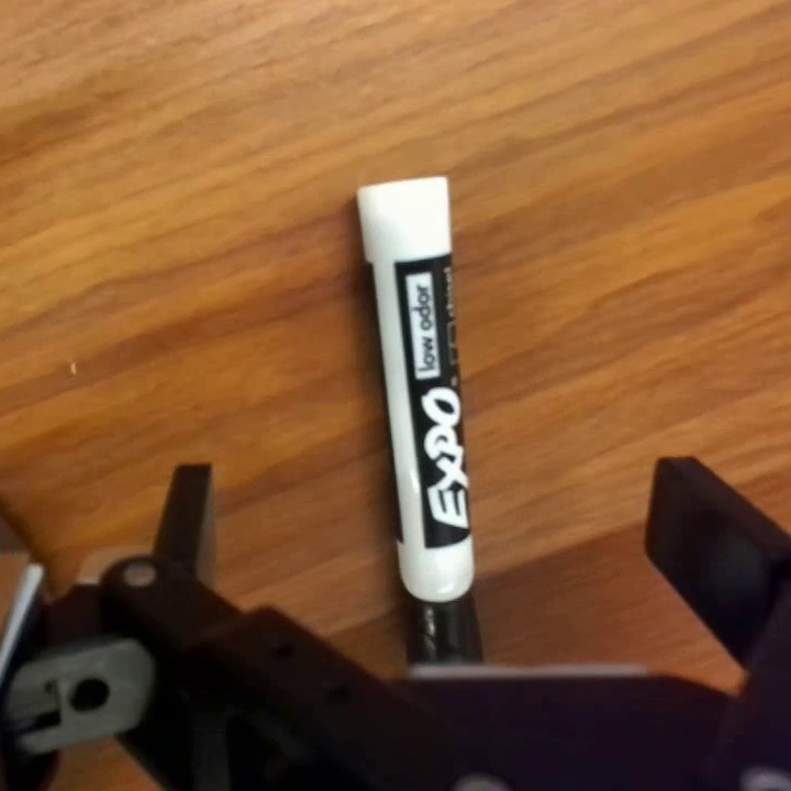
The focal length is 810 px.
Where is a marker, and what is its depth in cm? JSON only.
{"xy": [405, 215], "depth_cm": 16.3}
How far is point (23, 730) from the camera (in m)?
0.102
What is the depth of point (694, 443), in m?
0.194
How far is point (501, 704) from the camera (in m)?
0.089
